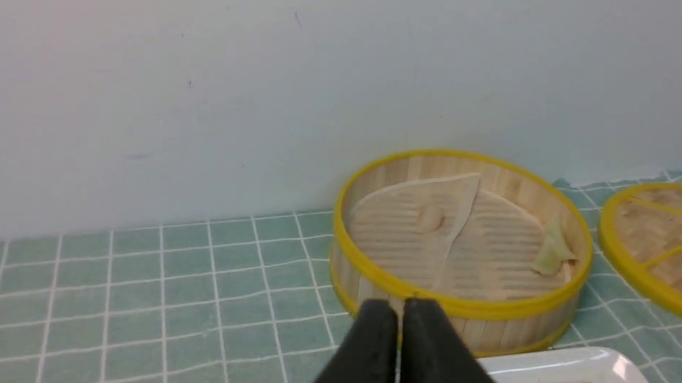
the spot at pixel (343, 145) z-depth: 71.4 centimeters
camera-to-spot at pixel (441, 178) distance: 75.8 centimeters
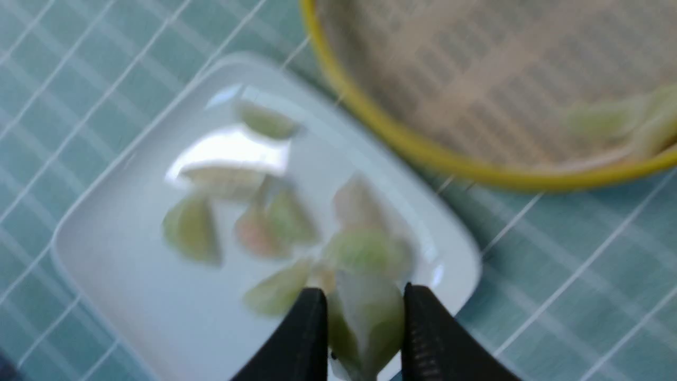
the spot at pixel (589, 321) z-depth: 29.4 centimeters
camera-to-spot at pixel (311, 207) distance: 32.6 centimeters
